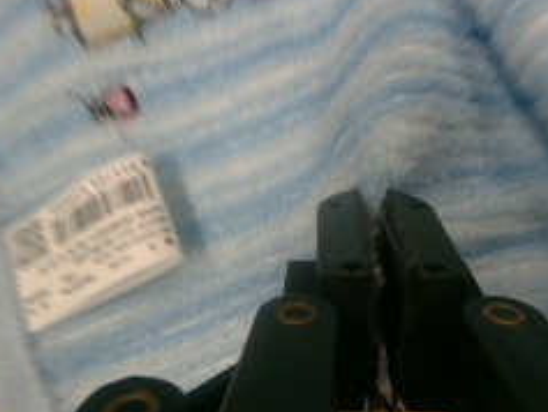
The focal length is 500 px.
<question>How far is the spot at pixel (144, 35) away from the spot at pixel (105, 221)?
(a) 38 mm (b) 53 mm</question>
<answer>(b) 53 mm</answer>
<question>what depth is the spot at pixel (378, 93) at
(a) 426 mm (b) 218 mm (c) 112 mm (d) 831 mm</question>
<answer>(c) 112 mm</answer>
<question>Along the viewing direction, how far away is the spot at pixel (79, 98)?
(a) 288 mm (b) 140 mm</question>
<answer>(b) 140 mm</answer>
<question>Which of these two is further from the camera: the spot at pixel (105, 221), the spot at pixel (401, 96)?
(a) the spot at pixel (105, 221) (b) the spot at pixel (401, 96)</question>
<answer>(a) the spot at pixel (105, 221)</answer>
<question>Given 100 mm, is the spot at pixel (144, 35) nearer the camera than that?
(a) No (b) Yes</question>
<answer>(a) No</answer>
<question>So how far away from us is the spot at pixel (213, 89) in this picture?
(a) 138 mm (b) 239 mm</question>
<answer>(a) 138 mm</answer>
<question>Distance between the spot at pixel (378, 93) and the spot at pixel (401, 96) please
In mm, please.</question>
<answer>6 mm</answer>
